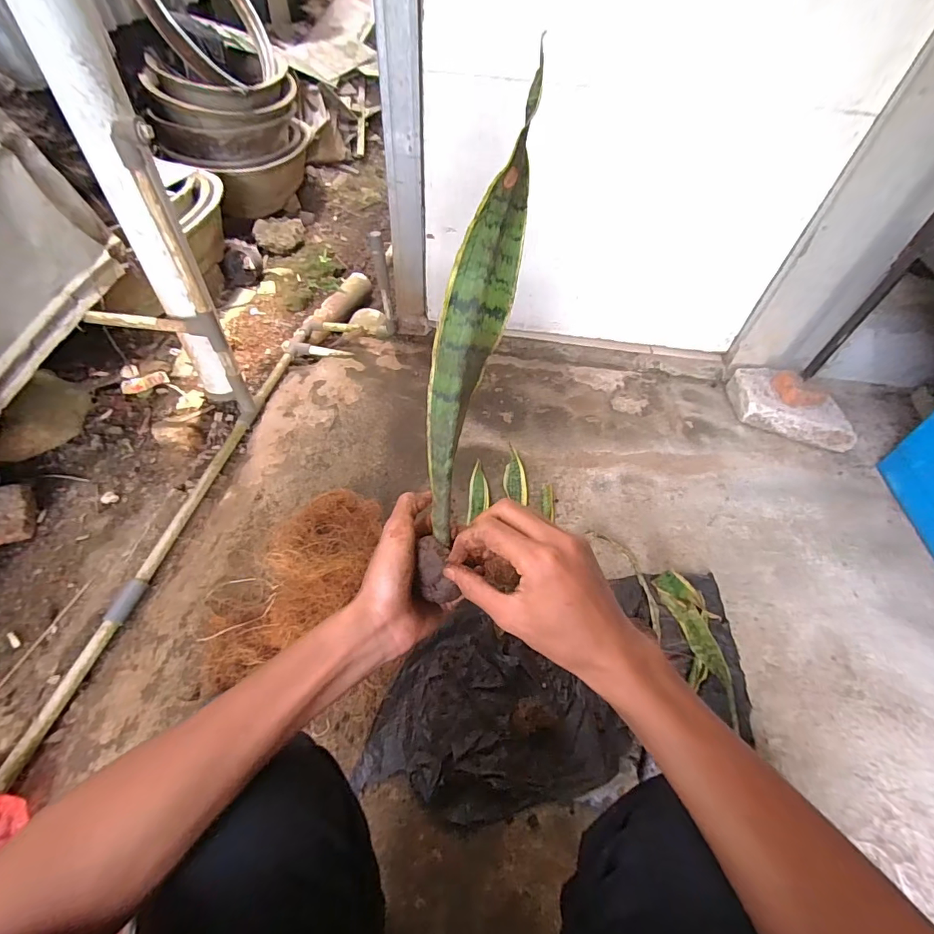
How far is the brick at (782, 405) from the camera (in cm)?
105.3
